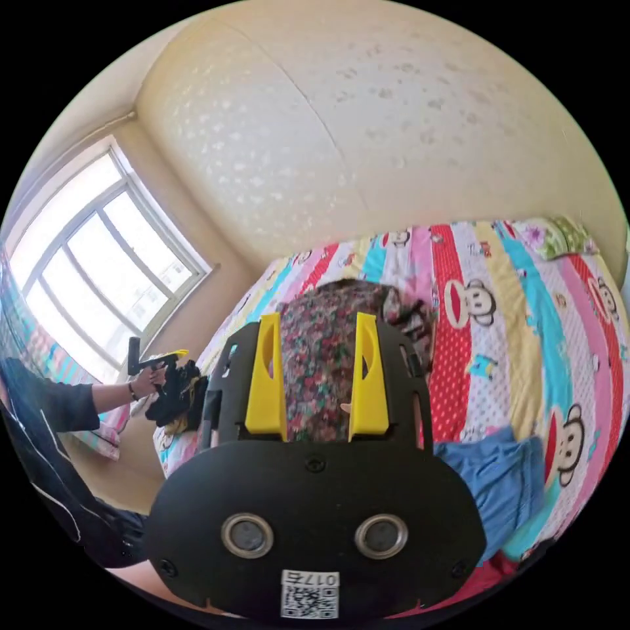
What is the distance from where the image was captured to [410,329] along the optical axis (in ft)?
1.65

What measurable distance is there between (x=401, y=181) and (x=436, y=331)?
0.77 meters

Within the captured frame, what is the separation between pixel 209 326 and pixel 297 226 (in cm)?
117.2

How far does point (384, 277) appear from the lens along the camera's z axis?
723 millimetres

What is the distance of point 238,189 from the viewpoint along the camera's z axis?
113.8 centimetres

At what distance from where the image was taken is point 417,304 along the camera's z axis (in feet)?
1.80

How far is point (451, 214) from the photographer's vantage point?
0.68 meters

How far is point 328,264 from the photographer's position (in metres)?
1.04

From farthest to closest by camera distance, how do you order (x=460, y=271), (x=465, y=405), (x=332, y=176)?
1. (x=332, y=176)
2. (x=460, y=271)
3. (x=465, y=405)

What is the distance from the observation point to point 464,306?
439 millimetres

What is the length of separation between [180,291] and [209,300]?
1.243ft

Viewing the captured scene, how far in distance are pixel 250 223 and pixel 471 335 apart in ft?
5.33

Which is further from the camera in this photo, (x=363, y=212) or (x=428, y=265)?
(x=363, y=212)

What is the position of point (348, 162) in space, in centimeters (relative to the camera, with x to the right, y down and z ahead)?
(18.4, -82.3, 73.9)

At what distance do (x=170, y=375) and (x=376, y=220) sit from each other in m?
1.37

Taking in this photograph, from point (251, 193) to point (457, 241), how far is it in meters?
1.36

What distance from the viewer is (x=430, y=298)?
0.53 meters

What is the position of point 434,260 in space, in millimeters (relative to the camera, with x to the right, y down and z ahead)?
(497, -244, 635)

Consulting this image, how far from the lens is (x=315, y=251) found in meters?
1.28

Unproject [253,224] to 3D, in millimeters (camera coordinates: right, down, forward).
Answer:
(-507, -796, 1371)

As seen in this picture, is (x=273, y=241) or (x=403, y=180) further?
(x=273, y=241)

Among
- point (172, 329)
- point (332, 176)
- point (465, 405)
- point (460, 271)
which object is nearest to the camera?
point (465, 405)

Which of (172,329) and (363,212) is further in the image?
(172,329)
